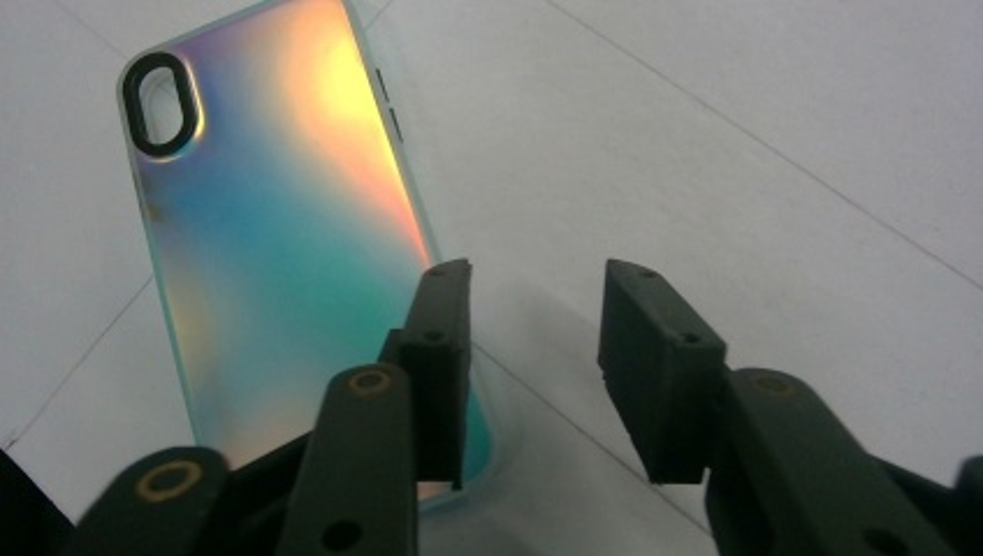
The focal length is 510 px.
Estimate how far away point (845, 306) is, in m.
0.131
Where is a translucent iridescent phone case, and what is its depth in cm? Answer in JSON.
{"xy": [290, 253], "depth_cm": 14.4}
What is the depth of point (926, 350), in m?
0.128
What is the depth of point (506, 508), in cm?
13.1
